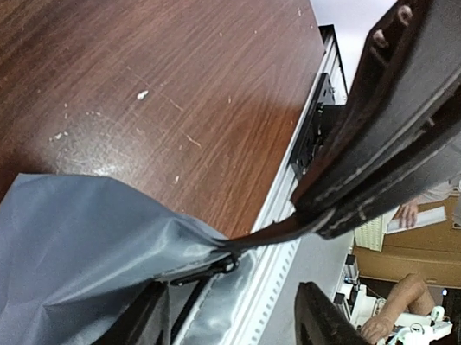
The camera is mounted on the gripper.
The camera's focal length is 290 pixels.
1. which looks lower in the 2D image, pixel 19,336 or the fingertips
Pixel 19,336.
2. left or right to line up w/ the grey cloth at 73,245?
Left.
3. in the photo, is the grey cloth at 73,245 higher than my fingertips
Yes.
